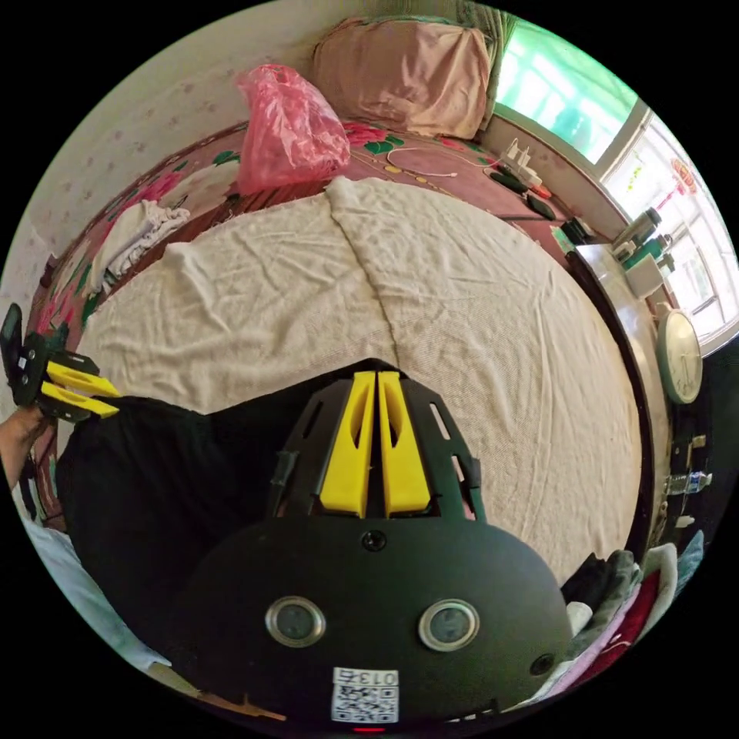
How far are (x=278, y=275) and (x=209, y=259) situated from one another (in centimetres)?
10.5

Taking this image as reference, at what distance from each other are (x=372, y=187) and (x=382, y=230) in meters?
0.11

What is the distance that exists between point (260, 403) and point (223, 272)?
15.9 cm

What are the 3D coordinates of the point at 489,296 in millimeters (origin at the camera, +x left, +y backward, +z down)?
(-138, -222, -95)

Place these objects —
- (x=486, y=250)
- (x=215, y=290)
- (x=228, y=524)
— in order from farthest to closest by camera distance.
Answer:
1. (x=486, y=250)
2. (x=215, y=290)
3. (x=228, y=524)

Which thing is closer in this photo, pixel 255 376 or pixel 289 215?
pixel 255 376

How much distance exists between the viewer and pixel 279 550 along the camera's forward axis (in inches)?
1.61

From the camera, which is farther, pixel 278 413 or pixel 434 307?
pixel 434 307

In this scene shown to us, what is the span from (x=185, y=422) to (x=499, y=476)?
29.3 centimetres

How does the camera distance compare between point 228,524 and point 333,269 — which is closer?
point 228,524

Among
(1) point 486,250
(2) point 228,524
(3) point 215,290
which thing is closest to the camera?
(2) point 228,524

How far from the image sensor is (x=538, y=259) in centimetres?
26.3

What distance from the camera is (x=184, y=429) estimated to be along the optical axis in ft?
0.47

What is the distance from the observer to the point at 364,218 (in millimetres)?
229

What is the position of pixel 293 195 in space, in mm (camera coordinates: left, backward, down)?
(111, -233, -259)

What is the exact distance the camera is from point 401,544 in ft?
0.14

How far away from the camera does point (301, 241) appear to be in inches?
8.30

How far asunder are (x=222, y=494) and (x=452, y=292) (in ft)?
0.96

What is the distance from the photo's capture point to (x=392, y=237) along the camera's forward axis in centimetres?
22.5

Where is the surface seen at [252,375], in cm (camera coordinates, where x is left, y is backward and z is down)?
(10.3, -17.1, -0.2)

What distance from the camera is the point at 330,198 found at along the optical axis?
233 millimetres

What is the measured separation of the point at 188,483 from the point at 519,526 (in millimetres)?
322

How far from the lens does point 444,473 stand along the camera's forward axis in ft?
0.22
